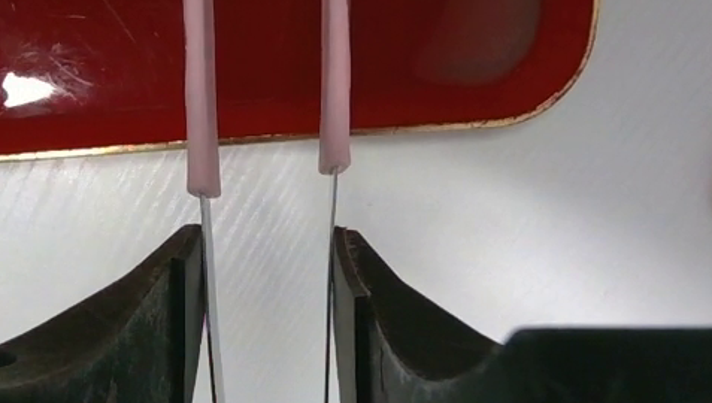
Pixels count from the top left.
Depth of the point at 693,124 minus depth of the point at 173,9?
[a] 3.9 inches [b] 2.4 inches

b

What is the true 3D distance from the point at 173,9 to the point at 84,273?
[a] 1.1 inches [b] 4.1 inches [c] 2.6 inches [d] 1.7 inches

b

How far off is the point at 227,291 from whoever took this picture?
[a] 9.8 inches [b] 5.8 inches

a

Estimate the distance from the camera to the point at 3,93.
[a] 4.1 inches [b] 14.8 inches [c] 2.1 inches [d] 7.8 inches

d

depth from camera for the point at 255,281
[a] 3.6 inches [b] 9.8 inches [c] 5.9 inches

b

